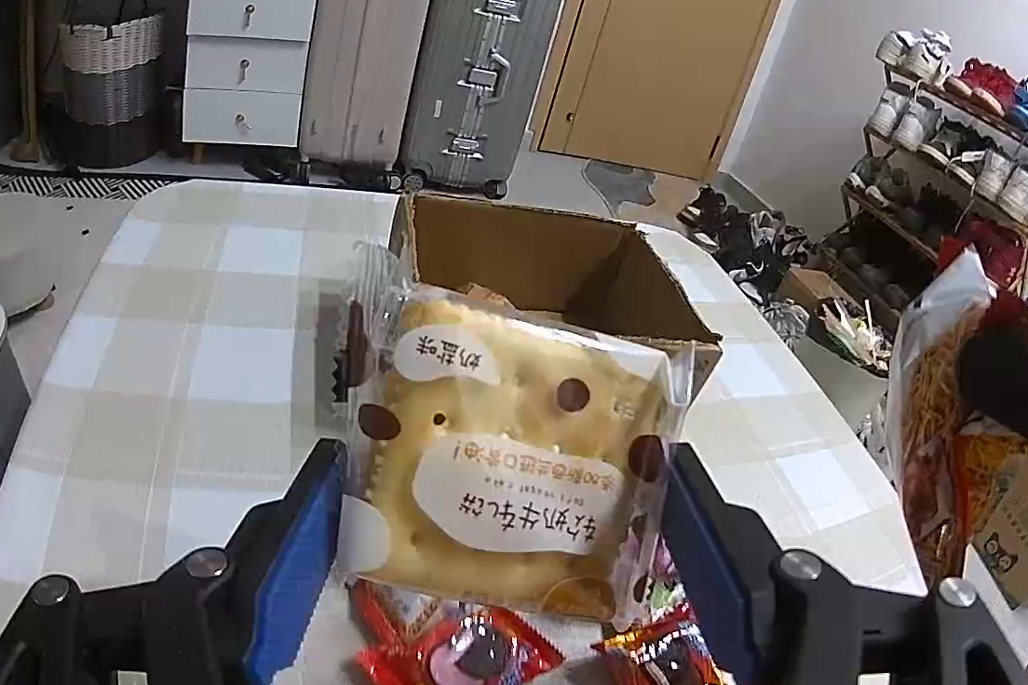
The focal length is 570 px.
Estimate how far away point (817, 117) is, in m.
2.55
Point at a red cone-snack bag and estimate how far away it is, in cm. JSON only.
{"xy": [471, 656], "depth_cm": 25.4}
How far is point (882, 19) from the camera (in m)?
2.03
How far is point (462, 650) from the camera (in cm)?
25.5
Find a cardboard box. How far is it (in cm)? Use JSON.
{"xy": [585, 270], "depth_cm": 54.5}
